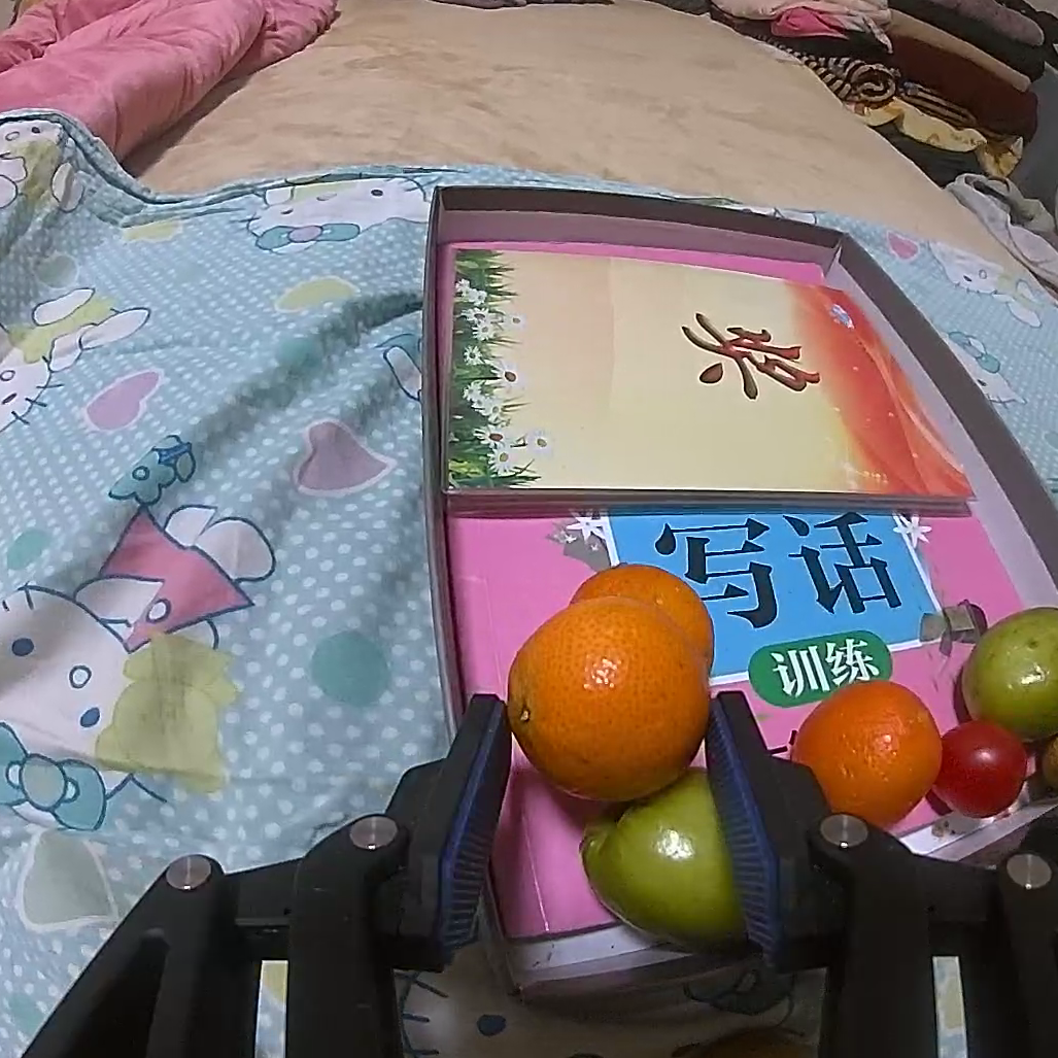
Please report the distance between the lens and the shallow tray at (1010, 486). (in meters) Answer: 0.229 meters
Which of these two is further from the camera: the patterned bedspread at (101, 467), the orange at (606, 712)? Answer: The patterned bedspread
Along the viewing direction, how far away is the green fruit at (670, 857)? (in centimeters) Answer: 10.7 centimeters
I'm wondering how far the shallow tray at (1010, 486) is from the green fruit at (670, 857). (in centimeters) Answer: 21.6 centimeters
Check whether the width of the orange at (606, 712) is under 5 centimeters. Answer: Yep
